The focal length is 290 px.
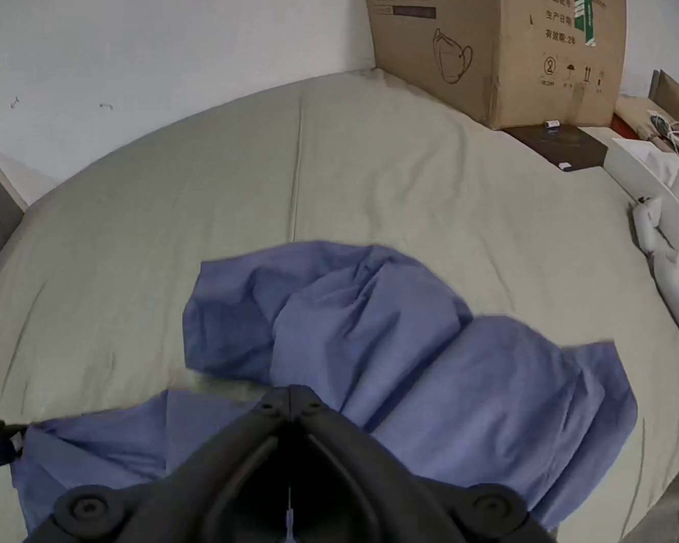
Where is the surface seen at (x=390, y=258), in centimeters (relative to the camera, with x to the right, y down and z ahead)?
(5.0, -1.2, 28.3)

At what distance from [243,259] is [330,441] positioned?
0.263 meters

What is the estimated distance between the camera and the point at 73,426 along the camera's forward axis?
18.2 centimetres

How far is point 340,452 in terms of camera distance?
0.068 m

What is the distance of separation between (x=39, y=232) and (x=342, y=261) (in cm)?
83.5

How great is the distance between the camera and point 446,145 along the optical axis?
1.442 ft

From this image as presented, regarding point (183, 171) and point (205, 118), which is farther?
point (205, 118)

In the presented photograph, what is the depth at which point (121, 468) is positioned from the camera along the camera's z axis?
0.545ft

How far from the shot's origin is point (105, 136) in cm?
70.7

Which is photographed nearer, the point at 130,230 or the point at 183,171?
the point at 130,230

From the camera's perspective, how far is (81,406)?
0.679 feet

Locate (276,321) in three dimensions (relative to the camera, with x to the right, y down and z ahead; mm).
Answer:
(-52, 43, 238)

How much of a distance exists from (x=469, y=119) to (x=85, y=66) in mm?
1095

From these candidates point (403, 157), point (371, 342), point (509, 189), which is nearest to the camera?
point (371, 342)

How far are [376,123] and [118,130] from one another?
0.861 m

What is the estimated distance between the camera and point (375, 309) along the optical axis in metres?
0.231

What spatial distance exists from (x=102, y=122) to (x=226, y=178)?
72.8cm

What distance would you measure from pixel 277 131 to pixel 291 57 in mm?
455

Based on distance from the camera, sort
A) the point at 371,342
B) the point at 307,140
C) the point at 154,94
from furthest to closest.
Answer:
the point at 154,94 > the point at 307,140 > the point at 371,342

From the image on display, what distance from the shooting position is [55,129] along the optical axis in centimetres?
59.0

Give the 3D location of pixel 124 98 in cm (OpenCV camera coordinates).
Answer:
(-67.0, -57.7, 65.0)

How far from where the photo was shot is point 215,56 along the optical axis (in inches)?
26.79

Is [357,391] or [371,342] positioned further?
[371,342]
